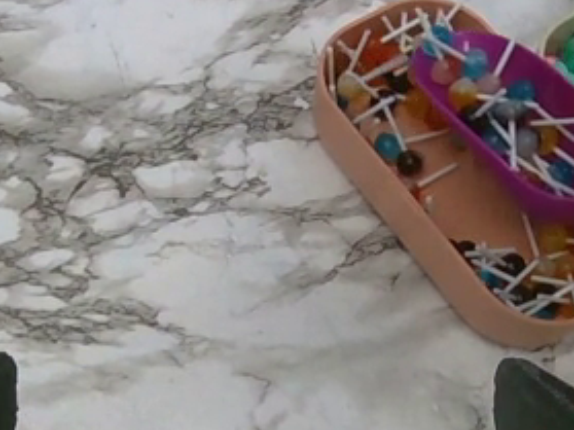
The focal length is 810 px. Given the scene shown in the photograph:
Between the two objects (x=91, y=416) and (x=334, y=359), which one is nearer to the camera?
(x=91, y=416)

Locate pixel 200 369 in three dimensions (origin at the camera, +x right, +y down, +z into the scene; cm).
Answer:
(-4.1, 7.3, 37.5)

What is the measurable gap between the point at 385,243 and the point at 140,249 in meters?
0.124

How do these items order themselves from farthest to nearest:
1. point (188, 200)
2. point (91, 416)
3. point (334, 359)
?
1. point (188, 200)
2. point (334, 359)
3. point (91, 416)

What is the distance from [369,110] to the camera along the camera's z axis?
0.424m

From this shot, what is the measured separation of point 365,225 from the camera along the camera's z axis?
418 mm

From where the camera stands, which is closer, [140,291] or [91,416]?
[91,416]

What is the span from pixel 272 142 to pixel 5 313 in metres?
0.162

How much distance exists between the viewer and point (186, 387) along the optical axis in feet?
1.214

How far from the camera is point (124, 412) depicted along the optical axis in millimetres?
362

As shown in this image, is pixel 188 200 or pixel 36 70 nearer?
pixel 188 200

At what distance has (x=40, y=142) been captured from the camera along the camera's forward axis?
424mm

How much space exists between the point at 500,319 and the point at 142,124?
8.29 inches

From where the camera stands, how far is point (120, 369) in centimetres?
37.1

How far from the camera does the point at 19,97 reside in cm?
43.6

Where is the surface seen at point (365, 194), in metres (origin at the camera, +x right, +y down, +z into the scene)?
(0.040, -0.010, 0.418)

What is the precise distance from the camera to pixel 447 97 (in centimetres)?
38.8

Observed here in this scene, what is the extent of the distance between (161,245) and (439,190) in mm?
147

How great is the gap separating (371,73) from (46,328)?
213mm

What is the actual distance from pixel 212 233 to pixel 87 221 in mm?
63

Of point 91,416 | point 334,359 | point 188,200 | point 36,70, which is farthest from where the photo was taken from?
point 36,70

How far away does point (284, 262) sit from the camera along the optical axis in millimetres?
404

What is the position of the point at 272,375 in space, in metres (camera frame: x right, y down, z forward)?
(-0.007, 0.076, 0.377)
